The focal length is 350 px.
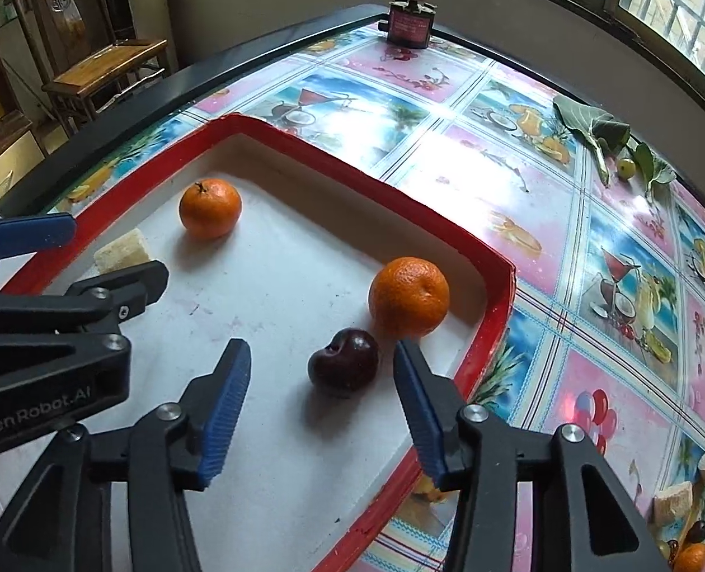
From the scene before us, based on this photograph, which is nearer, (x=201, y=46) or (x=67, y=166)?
(x=67, y=166)

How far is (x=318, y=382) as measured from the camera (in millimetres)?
139

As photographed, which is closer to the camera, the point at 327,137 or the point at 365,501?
the point at 365,501

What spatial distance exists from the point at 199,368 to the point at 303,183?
0.406 ft

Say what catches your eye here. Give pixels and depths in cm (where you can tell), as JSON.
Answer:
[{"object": "red-rimmed white tray", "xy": [498, 307], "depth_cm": 15.9}, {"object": "chunk", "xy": [123, 251], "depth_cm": 14.2}, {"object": "dark jar", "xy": [411, 22], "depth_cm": 33.1}, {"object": "plum", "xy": [344, 363], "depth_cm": 13.6}, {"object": "small fruit", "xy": [626, 169]}, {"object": "orange", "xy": [409, 297], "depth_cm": 14.1}]

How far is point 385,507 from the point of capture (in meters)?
0.107

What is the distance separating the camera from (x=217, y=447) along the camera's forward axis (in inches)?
2.99

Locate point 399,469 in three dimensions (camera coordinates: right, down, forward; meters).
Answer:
(0.020, 0.073, 0.123)

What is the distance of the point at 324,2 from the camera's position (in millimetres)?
990

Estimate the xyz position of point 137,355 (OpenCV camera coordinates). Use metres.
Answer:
(-0.104, 0.036, 0.143)

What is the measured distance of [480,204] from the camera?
0.224 m

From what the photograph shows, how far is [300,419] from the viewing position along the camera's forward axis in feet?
0.463

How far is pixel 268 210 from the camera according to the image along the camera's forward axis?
0.194 m

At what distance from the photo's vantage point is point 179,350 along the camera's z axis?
0.148 meters

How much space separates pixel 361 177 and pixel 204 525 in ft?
0.620

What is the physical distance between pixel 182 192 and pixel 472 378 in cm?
19.7

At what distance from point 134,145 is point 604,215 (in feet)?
1.341

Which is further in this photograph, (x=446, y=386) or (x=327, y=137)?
(x=327, y=137)
